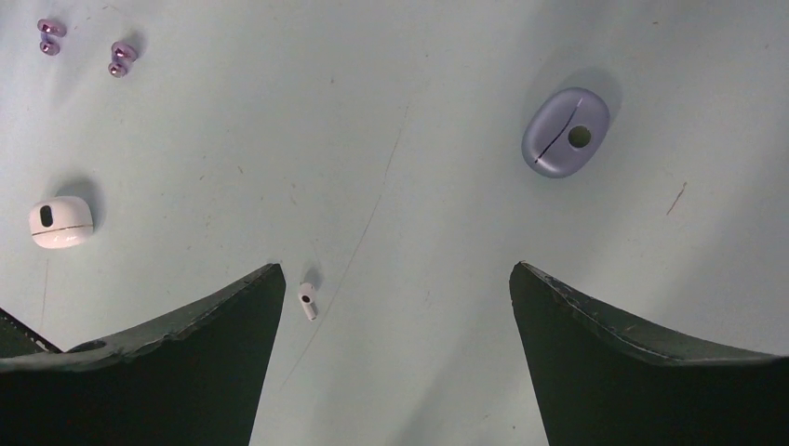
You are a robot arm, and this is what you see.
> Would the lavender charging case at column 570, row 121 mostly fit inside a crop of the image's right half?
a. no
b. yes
b.
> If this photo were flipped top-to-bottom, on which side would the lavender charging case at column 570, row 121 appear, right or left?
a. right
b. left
a.
